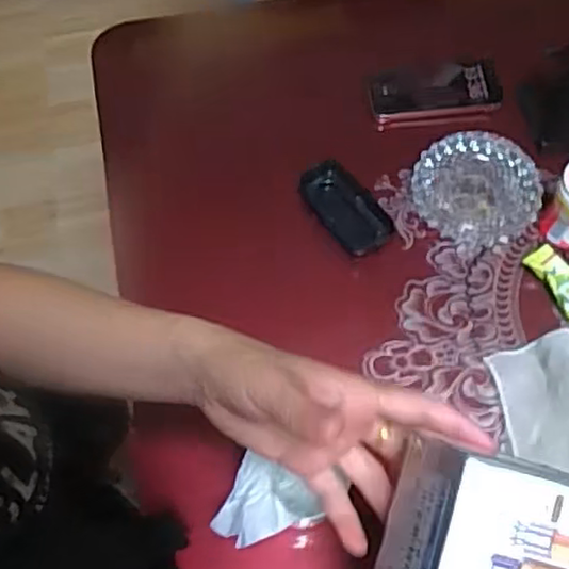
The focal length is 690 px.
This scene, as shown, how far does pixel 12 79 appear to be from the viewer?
180.2cm

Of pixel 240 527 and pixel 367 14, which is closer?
pixel 240 527

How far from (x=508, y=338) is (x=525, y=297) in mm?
52

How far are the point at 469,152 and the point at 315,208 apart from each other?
17.4 centimetres

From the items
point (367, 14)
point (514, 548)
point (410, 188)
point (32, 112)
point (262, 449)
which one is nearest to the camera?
point (514, 548)

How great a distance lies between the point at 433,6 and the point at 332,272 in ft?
1.38

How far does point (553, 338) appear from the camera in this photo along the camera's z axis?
2.020 ft

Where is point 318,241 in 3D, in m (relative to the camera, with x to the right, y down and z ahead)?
(0.035, -0.045, 0.721)

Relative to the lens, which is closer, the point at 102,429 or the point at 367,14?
the point at 102,429

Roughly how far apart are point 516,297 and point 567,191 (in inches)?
4.36

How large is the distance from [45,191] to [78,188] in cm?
8.4

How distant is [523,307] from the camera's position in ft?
2.22

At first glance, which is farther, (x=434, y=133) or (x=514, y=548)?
(x=434, y=133)

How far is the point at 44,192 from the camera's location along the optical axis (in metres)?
1.70

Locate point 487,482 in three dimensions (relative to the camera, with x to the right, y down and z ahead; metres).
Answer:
(0.070, 0.068, 0.236)

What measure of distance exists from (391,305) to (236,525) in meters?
0.28

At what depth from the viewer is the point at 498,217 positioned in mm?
703

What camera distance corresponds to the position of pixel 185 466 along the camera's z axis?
2.048 feet

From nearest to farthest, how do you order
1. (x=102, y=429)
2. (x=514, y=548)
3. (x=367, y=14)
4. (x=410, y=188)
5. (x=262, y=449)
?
(x=514, y=548), (x=262, y=449), (x=102, y=429), (x=410, y=188), (x=367, y=14)

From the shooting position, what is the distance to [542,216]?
69.8 cm

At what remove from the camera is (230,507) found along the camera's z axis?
1.678 feet

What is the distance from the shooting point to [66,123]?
5.774 feet

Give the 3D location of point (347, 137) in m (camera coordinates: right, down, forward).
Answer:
(0.069, -0.160, 0.764)
